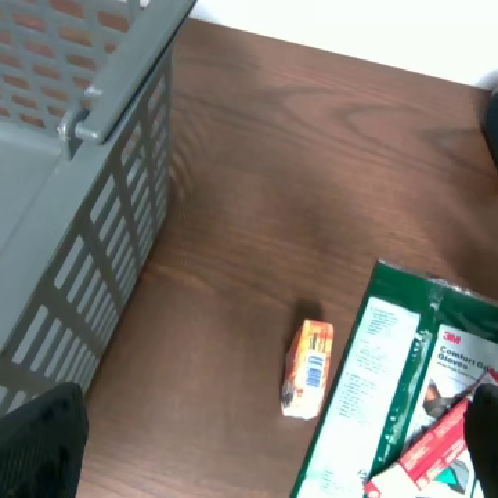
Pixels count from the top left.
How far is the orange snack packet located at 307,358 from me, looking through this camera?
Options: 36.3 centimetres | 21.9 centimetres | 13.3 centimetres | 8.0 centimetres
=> 36.3 centimetres
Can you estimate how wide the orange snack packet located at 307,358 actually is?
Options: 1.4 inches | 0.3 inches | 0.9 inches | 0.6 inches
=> 1.4 inches
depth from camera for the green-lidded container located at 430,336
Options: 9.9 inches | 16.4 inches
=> 16.4 inches
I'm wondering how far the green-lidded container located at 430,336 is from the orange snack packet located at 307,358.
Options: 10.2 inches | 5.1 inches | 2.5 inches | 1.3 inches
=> 5.1 inches
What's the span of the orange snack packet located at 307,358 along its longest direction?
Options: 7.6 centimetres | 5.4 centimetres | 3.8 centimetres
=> 7.6 centimetres
